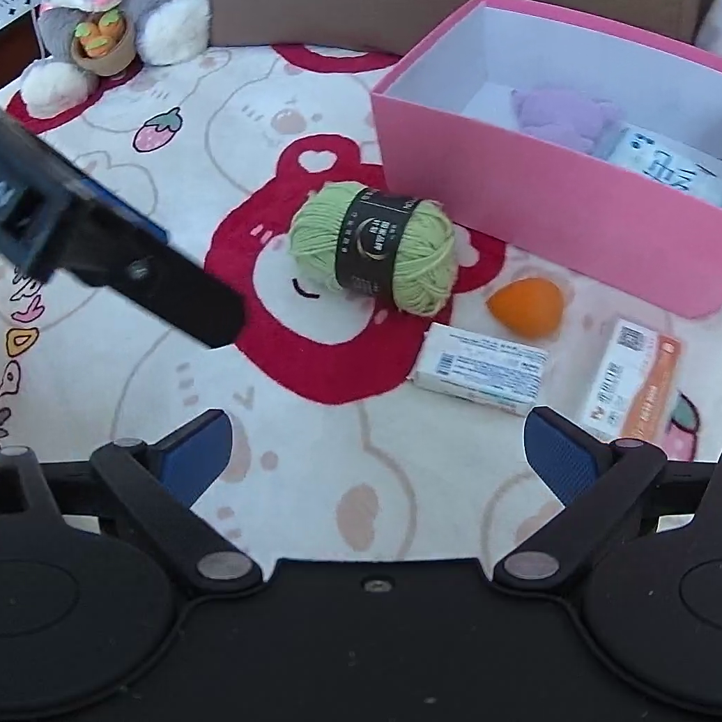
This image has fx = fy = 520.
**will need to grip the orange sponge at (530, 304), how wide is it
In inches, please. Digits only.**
1.8

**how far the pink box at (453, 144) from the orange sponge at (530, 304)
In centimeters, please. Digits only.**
12.0

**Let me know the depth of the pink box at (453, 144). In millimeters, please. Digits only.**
341

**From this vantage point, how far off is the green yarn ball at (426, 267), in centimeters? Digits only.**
32.6

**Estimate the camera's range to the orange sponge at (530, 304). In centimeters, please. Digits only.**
33.3

